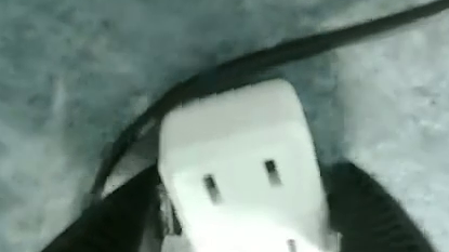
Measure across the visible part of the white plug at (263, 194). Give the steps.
Real span ≈ 3.0 cm
Edges: (178, 217), (320, 179)
Span in pixels = √((320 - 178)² + (217 - 179)²) = 147 px
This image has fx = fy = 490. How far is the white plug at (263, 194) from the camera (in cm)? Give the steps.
Depth = focal length · real span / span in pixels = 490 · 3.0 / 147 = 10.0 cm
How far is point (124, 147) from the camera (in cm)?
11.5
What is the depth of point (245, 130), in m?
0.10
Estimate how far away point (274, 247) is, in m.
0.10
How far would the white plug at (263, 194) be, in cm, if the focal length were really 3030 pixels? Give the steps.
Depth = focal length · real span / span in pixels = 3030 · 3.0 / 147 = 61.8 cm
